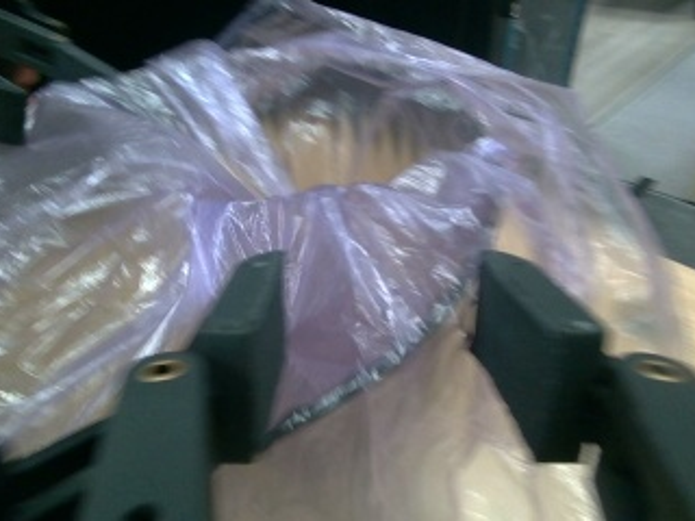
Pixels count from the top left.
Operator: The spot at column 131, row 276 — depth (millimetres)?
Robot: 164 millimetres
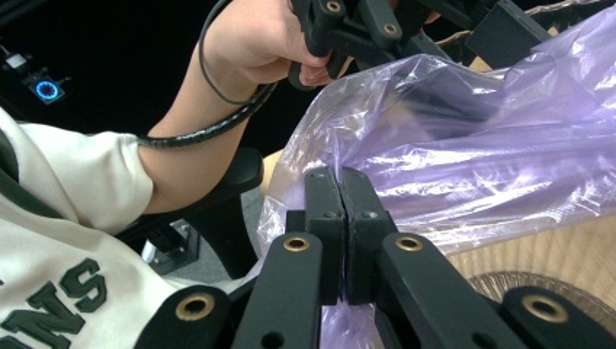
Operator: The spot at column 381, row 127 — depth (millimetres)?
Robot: 118 millimetres
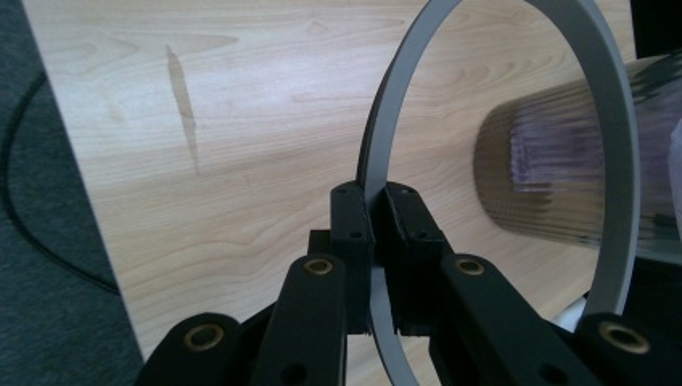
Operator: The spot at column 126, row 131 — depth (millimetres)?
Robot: 243 millimetres
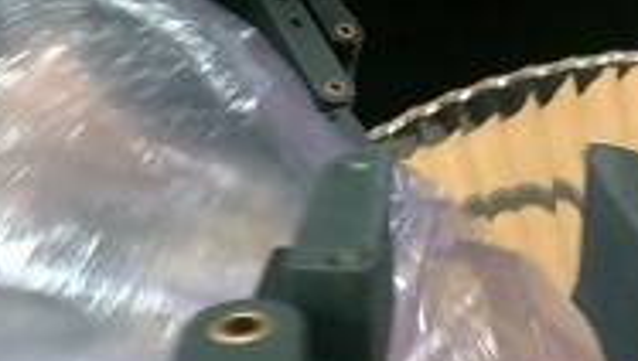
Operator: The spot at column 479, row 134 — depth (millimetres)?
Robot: 238 millimetres
